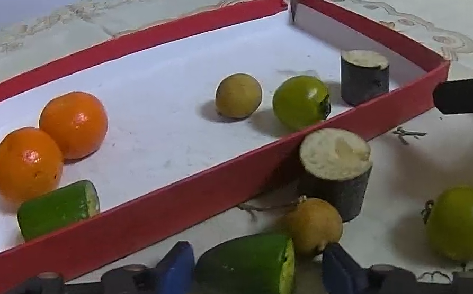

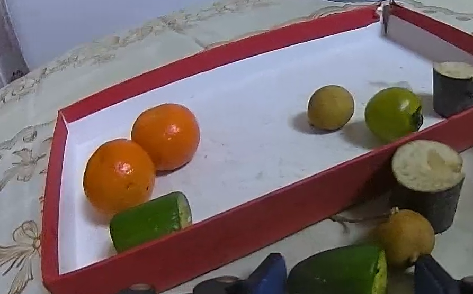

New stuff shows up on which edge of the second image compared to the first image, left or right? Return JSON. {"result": "left"}
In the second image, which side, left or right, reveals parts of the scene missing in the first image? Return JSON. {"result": "left"}
